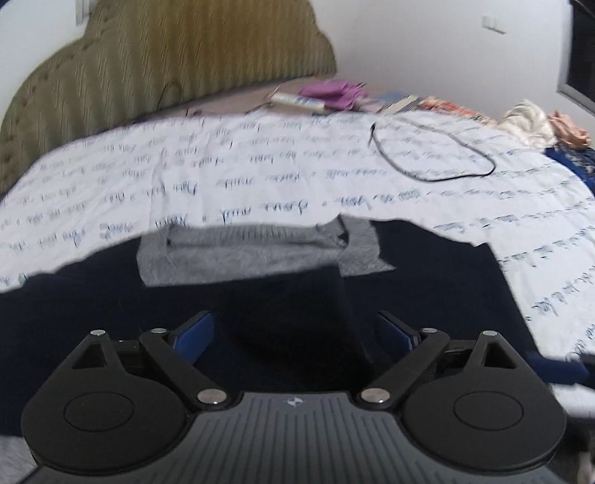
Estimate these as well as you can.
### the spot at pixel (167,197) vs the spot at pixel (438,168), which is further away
Looks like the spot at pixel (438,168).

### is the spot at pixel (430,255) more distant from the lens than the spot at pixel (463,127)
No.

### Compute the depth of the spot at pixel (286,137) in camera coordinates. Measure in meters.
It's roughly 0.442 m from the lens.

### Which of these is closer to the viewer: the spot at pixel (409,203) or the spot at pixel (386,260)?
I'd say the spot at pixel (386,260).

